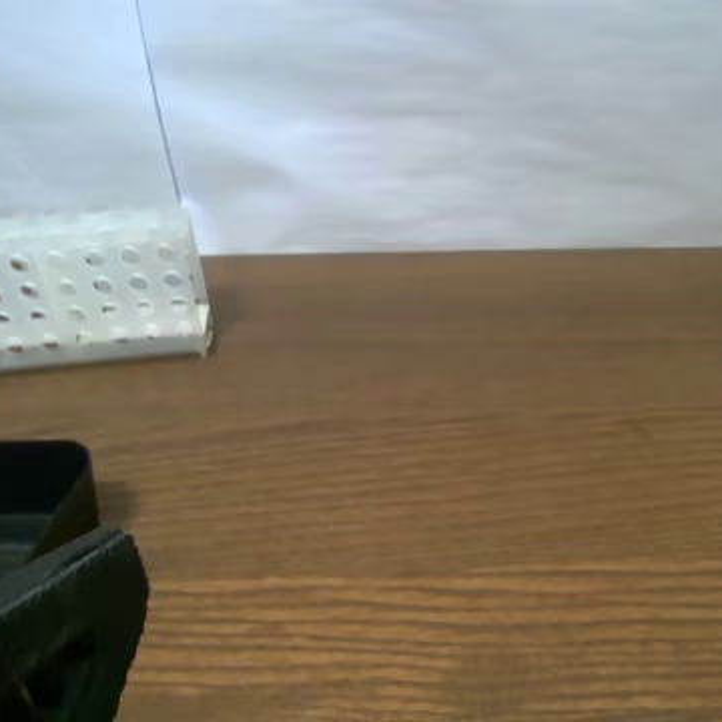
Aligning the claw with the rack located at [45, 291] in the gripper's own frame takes 27.8 centimeters left and 8.6 centimeters down.
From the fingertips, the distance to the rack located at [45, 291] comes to 43.4 centimeters.
